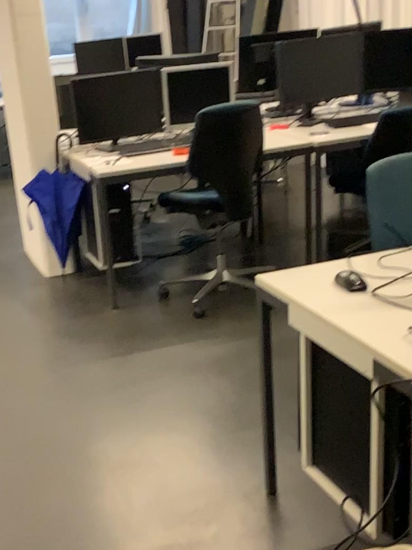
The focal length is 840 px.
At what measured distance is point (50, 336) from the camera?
4022mm

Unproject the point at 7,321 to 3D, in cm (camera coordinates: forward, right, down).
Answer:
(425, -102, 24)

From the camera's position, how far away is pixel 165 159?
4431 millimetres

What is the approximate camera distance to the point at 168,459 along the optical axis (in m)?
2.89

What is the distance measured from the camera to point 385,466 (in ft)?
6.75

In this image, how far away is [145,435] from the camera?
10.0ft

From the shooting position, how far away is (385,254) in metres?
2.56

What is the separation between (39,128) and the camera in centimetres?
491

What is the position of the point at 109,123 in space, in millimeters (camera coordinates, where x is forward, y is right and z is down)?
(4812, -554, -869)

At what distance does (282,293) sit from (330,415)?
1.16 feet

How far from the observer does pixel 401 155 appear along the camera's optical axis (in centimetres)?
293

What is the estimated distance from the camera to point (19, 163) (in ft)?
16.1

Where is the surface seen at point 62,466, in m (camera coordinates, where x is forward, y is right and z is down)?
(2.86, -0.50, 0.67)

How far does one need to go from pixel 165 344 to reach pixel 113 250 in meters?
0.87
